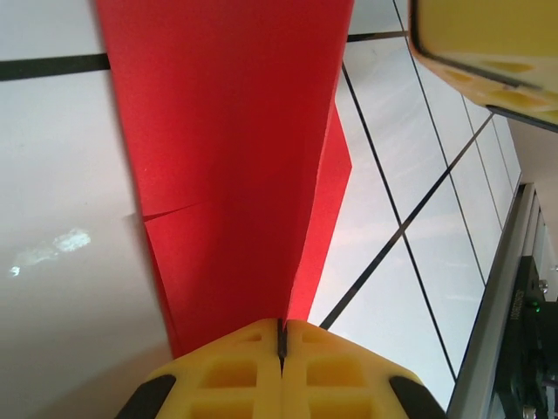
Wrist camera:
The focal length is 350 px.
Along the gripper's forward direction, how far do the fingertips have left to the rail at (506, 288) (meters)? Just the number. 0.181
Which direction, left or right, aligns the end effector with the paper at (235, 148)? left
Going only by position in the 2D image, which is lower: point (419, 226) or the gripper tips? the gripper tips
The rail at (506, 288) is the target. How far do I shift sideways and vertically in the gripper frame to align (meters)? 0.207 right, 0.130 down
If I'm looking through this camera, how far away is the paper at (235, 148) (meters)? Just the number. 0.103
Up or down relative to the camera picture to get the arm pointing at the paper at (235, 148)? up
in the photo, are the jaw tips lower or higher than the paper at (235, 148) lower
